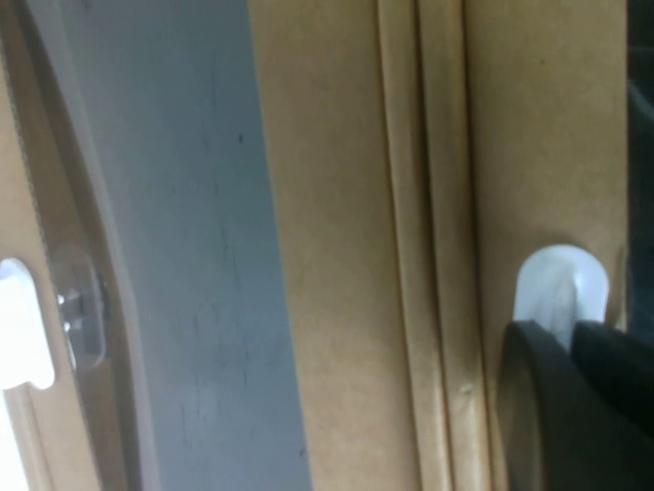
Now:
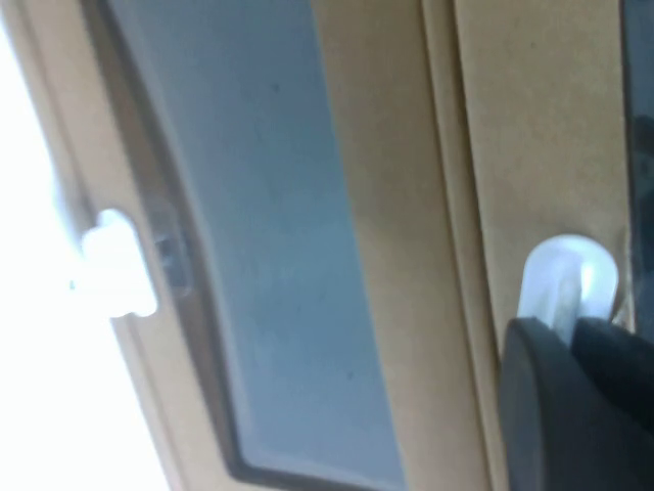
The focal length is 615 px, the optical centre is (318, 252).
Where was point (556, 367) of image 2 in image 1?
on the gripper
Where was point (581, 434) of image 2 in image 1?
on the gripper
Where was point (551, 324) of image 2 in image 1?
moved
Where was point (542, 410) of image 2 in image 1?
on the gripper
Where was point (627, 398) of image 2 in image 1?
on the gripper
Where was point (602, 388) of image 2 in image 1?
on the gripper
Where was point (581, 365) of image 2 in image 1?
on the gripper
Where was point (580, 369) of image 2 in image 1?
on the gripper
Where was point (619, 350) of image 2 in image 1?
on the gripper
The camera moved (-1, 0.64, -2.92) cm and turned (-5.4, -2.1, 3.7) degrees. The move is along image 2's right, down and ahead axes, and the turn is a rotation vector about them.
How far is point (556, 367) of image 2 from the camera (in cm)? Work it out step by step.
Match in image 1: it moves with the camera, so can't triangulate
Depth ≈ 9.5 cm
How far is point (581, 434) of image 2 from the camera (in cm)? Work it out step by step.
Match in image 1: it moves with the camera, so can't triangulate
Depth ≈ 7.7 cm
